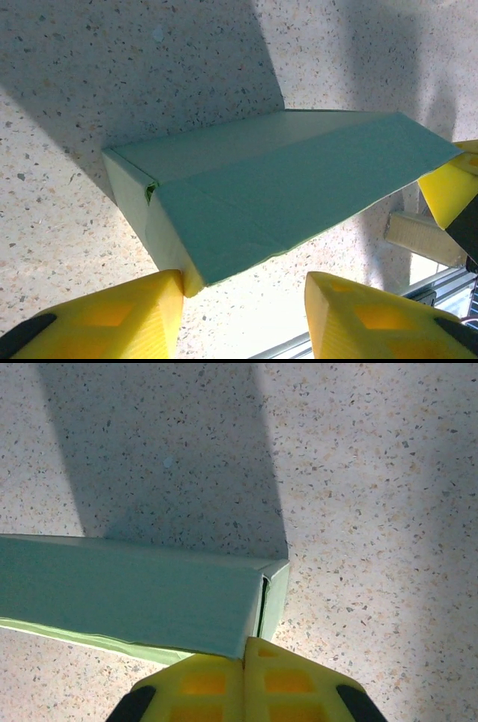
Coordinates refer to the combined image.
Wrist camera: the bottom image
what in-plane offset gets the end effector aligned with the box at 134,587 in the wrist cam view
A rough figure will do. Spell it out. Left by thirty-six millimetres / up by seventeen millimetres.
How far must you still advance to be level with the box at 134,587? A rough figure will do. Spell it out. Eleven millimetres.
